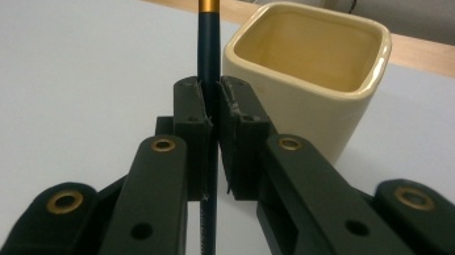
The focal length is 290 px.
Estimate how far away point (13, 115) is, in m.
0.310
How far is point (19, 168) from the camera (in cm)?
26.0
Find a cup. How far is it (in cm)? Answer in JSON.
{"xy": [307, 51], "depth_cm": 21.5}
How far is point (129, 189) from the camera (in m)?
0.059
